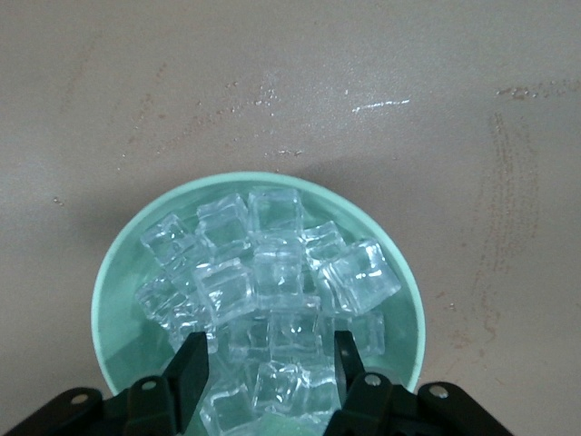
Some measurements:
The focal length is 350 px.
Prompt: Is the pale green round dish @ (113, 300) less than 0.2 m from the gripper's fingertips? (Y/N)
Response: Y

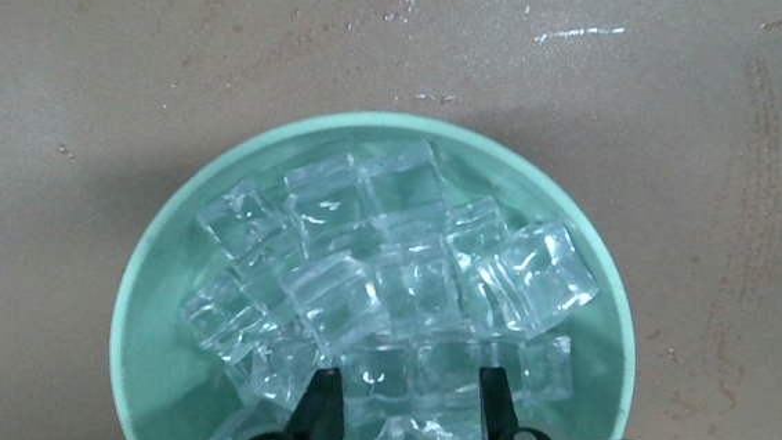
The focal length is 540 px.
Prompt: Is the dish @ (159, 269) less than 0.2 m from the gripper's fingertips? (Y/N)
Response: Y

